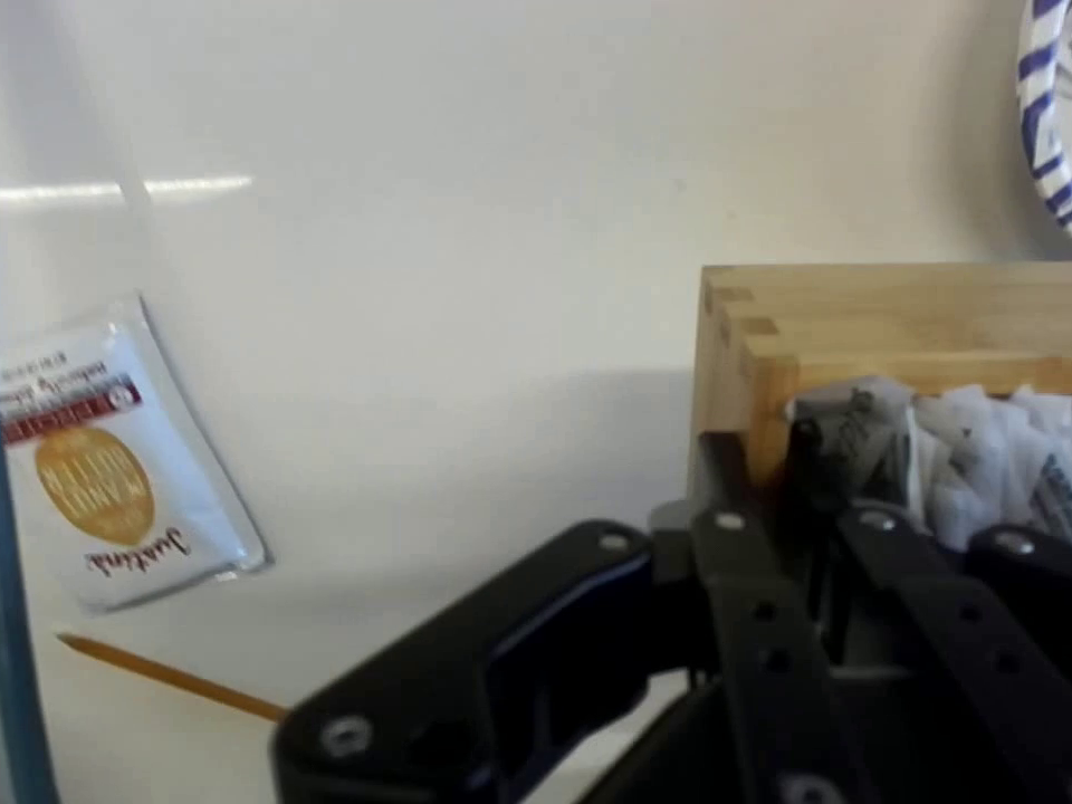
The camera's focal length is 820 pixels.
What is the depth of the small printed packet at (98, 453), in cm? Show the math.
Real span ≈ 10.3 cm
Opposite edges: (39, 336), (168, 591)
Span in the image = √((168 − 39)² + (591 − 336)²) = 286 px
Depth = focal length × real span / span in the image = 820 × 10.3 / 286 = 29.5 cm
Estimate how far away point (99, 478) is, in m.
0.29
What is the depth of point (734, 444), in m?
0.16
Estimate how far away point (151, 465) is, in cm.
29.2
